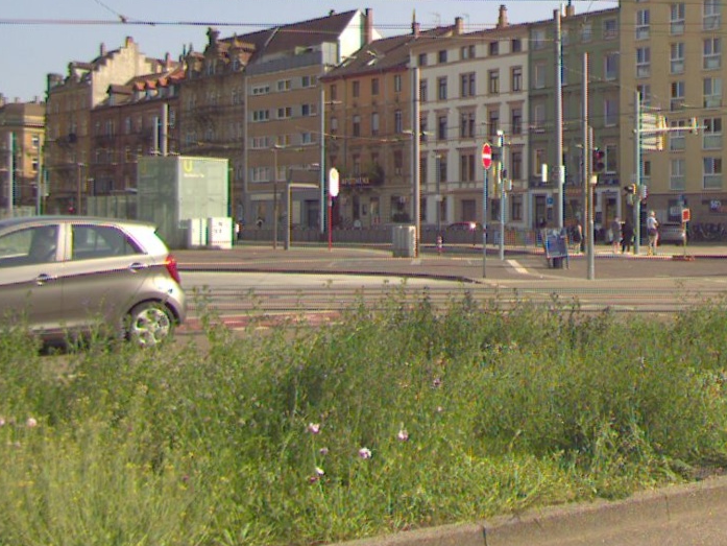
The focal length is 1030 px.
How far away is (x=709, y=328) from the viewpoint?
27.8 feet

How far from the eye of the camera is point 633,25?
73.8 metres

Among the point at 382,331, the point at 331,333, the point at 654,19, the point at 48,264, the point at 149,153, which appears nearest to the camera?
the point at 331,333

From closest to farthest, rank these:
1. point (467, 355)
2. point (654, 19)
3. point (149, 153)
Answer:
point (467, 355)
point (149, 153)
point (654, 19)

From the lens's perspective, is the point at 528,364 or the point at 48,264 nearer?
the point at 528,364

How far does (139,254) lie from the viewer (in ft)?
39.6

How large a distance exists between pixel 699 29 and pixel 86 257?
6535cm

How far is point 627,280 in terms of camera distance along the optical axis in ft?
71.4

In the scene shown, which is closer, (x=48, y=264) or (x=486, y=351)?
(x=486, y=351)

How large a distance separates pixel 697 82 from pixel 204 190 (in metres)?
37.4

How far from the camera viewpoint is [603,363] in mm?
6227

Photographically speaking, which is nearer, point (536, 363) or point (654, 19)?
point (536, 363)

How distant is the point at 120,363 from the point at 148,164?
4509 centimetres

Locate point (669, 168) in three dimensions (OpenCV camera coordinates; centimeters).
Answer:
(2212, -716, 7160)

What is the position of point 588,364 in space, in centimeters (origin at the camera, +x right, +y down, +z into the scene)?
(145, 56, 648)

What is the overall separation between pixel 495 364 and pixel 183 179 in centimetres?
4378

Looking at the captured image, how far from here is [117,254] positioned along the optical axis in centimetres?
1207

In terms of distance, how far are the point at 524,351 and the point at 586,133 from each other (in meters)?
73.5

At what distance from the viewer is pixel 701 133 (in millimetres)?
69347

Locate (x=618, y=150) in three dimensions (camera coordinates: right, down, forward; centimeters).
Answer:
(1914, -877, 7488)

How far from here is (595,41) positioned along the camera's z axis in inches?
3001

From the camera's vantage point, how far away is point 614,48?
7464 centimetres

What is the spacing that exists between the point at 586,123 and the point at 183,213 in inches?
1525
